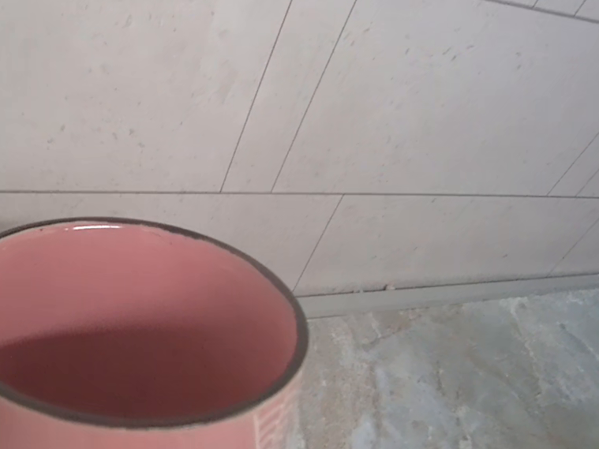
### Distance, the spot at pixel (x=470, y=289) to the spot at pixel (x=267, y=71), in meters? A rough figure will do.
I get 0.29m.

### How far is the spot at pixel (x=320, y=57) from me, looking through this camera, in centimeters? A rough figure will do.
Somewhere near 31cm.

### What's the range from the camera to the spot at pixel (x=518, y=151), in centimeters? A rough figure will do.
Looks like 45cm.

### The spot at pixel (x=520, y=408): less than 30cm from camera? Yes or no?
no

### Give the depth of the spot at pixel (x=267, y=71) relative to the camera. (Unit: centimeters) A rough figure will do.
Estimated at 29cm.

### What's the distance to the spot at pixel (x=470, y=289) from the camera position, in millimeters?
That's 501mm.

